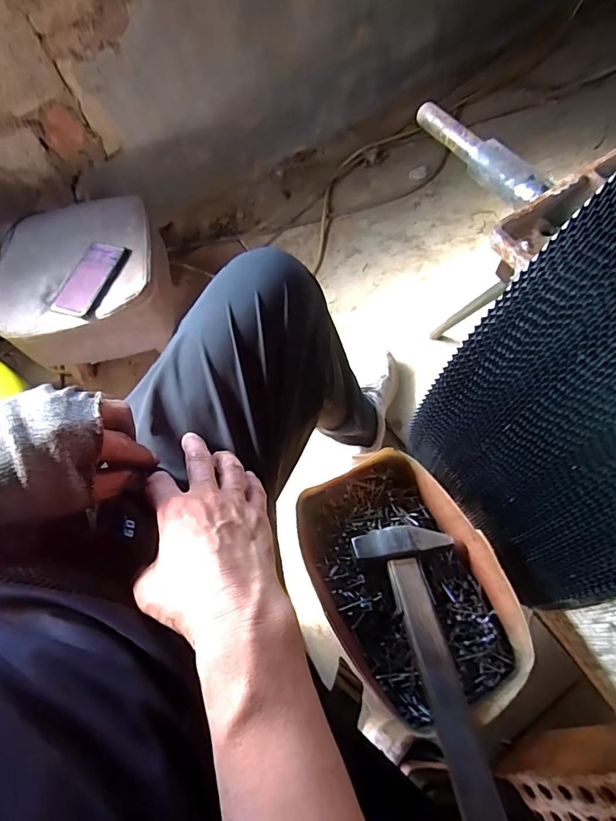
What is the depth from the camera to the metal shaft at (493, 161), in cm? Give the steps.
Opposite edges: (418, 109), (536, 198)
Actual span parallel to the image plane ≈ 19.4 cm
Apparent span = √((536 − 418)² + (198 − 109)²) = 148 px
Focal length ≈ 450 px
Depth = focal length × actual span / apparent span = 450 × 19.4 / 148 = 59.0 cm
